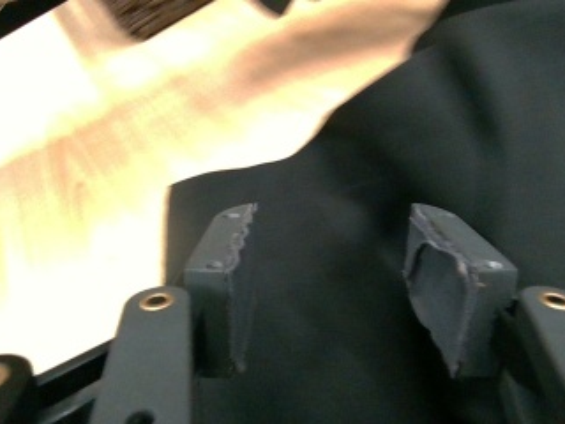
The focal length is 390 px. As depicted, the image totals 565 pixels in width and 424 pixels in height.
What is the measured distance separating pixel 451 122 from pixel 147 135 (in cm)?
19.3

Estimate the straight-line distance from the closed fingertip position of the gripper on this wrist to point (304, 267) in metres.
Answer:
0.074

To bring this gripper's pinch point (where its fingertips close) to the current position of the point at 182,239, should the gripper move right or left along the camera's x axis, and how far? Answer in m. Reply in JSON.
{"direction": "left", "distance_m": 0.068}

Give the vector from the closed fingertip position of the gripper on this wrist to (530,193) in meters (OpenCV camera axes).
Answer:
(0.094, -0.015, 0.050)

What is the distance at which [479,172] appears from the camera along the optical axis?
0.173m

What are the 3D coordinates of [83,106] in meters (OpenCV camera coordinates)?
(-0.155, -0.082, 0.306)

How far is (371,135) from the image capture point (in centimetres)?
20.2

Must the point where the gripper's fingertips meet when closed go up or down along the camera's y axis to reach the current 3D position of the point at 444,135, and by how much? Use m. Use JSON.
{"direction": "up", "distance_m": 0.045}

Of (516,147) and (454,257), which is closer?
(454,257)

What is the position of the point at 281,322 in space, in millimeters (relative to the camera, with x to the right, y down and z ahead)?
(0, 49, 171)

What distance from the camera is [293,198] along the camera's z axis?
205 millimetres

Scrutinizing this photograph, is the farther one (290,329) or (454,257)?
(290,329)

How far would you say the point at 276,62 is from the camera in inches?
10.37

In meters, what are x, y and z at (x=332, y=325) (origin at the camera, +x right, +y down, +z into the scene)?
(0.022, 0.049, 0.165)

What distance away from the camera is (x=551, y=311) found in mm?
62

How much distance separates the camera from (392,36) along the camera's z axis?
24.3cm

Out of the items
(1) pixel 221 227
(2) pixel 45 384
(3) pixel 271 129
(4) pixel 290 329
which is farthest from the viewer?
(3) pixel 271 129

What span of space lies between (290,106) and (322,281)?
4.60 inches

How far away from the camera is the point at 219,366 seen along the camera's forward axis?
0.248ft

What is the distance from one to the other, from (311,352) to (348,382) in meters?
0.020

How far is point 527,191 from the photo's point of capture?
0.162 metres

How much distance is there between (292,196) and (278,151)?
0.034 meters

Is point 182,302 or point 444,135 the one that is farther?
point 444,135

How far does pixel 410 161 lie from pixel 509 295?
0.127 metres

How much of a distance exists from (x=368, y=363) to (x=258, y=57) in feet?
0.703

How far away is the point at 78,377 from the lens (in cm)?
6.6

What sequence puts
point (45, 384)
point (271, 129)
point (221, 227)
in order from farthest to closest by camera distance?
1. point (271, 129)
2. point (221, 227)
3. point (45, 384)
